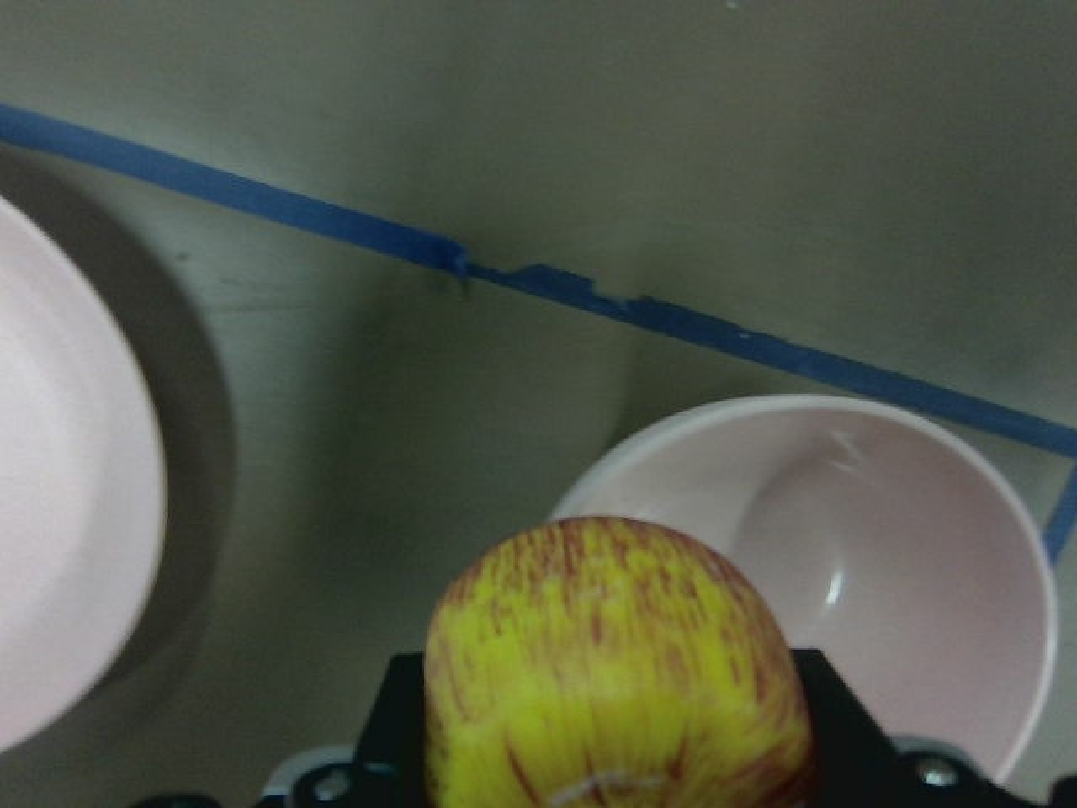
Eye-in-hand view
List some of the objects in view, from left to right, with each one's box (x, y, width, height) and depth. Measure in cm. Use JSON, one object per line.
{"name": "pink plate", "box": [0, 199, 165, 552], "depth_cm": 24.6}
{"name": "blue tape", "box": [0, 104, 466, 172], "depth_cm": 22.8}
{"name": "pink bowl", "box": [554, 396, 503, 383], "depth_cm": 26.6}

